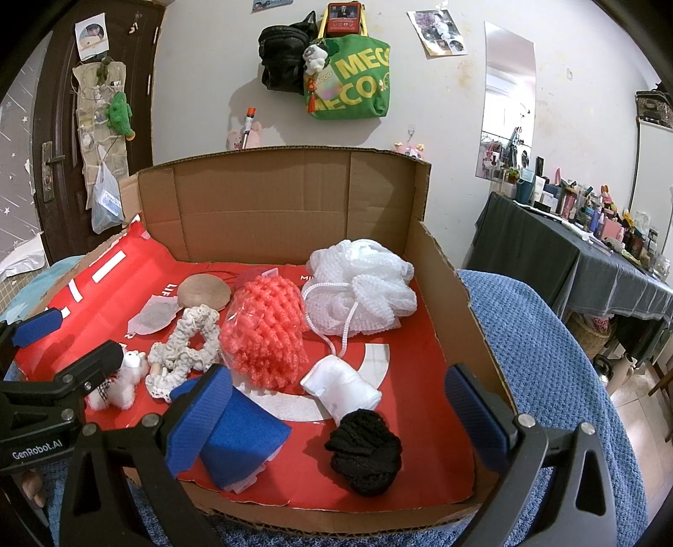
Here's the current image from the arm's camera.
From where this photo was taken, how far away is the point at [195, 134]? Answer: About 1001 mm.
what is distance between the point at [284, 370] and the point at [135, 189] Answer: About 312 mm.
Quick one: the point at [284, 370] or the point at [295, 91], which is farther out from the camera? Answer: The point at [295, 91].
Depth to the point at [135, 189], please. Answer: About 243 mm.
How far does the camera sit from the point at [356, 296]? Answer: About 186 mm.
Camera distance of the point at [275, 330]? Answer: About 147 mm.
